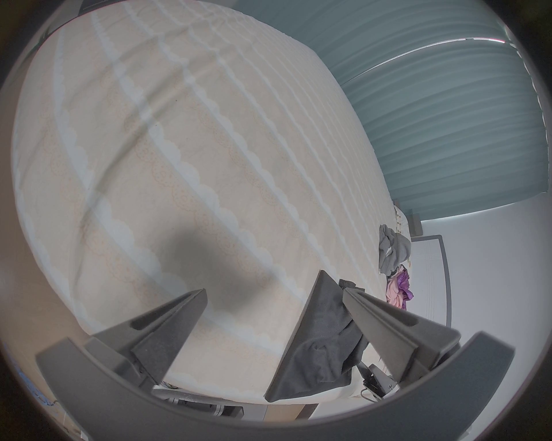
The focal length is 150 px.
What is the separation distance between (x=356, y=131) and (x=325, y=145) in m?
0.530

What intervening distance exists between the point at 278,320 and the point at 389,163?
1710 millimetres

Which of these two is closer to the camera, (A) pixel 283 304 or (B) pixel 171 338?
(B) pixel 171 338

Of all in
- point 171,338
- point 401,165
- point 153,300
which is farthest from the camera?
point 401,165

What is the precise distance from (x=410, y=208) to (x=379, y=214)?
1372mm

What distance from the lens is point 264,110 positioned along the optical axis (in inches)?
7.92

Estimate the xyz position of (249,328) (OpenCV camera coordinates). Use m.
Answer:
(-0.028, 0.113, 0.134)

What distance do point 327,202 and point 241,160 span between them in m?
0.180

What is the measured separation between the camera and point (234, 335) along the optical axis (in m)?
0.122

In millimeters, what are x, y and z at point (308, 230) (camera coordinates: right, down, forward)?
(50, 15, 222)

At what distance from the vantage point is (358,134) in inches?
26.10

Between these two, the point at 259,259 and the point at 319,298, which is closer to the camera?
the point at 259,259

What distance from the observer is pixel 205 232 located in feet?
0.411

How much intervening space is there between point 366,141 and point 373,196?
0.483 m

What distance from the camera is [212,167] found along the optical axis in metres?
0.138

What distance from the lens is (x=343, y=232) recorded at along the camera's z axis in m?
0.303

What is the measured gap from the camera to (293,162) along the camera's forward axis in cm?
22.5

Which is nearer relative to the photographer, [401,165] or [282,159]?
[282,159]

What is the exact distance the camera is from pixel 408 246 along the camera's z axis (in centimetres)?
49.2

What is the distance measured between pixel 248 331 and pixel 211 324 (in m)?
0.043

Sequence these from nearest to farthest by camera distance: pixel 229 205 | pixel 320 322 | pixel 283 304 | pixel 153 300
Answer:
pixel 153 300
pixel 229 205
pixel 283 304
pixel 320 322

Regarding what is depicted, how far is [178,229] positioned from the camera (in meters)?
0.110

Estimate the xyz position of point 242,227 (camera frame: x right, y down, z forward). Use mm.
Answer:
(-34, 7, 151)
